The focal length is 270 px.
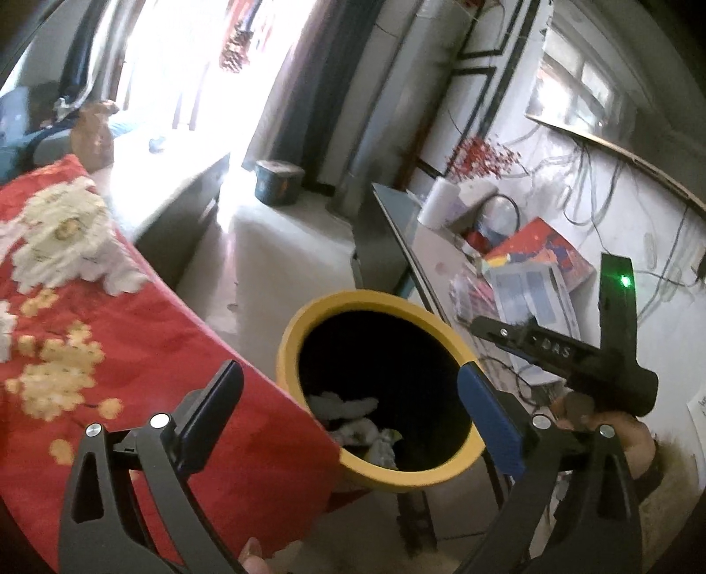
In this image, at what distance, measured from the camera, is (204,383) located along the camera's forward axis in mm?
144

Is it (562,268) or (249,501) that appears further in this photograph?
(562,268)

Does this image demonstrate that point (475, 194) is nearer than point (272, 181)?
Yes

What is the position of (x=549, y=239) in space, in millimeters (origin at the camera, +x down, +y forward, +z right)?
(-158, 669, 617)

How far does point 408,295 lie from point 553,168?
0.693 m

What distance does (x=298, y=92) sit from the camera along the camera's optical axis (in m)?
1.451

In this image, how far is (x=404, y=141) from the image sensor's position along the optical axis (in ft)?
5.136

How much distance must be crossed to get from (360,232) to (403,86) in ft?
3.255

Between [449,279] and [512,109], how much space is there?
91.0cm

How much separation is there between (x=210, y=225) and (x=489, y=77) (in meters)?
1.732

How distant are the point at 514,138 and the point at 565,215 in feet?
1.511

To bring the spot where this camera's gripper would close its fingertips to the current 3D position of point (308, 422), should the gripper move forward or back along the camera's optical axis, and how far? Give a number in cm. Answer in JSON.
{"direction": "forward", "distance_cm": 2.4}

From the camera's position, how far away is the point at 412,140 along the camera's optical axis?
1.581 m

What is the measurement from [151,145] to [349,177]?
1.251 metres

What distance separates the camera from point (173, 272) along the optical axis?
798 mm

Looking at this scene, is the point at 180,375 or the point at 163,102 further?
the point at 163,102

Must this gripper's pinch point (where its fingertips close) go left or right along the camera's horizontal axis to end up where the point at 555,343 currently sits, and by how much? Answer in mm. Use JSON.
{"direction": "right", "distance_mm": 143}

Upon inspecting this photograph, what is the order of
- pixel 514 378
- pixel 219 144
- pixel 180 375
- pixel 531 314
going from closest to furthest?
pixel 180 375
pixel 514 378
pixel 531 314
pixel 219 144

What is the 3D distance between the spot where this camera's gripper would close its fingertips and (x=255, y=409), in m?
0.068

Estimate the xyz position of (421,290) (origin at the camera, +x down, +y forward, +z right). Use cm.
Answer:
(0.0, 68.6, 18.1)

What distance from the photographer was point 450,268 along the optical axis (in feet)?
2.499

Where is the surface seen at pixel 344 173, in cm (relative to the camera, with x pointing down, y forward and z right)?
(-80.3, 174.7, -4.5)

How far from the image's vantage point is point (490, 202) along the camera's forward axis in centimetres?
96.4

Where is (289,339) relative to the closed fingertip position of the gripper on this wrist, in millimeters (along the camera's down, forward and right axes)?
(17, 146, -64)

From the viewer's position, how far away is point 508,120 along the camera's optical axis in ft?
2.910

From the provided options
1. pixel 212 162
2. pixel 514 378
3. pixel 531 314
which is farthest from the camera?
pixel 212 162

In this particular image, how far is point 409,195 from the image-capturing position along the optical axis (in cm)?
125.9
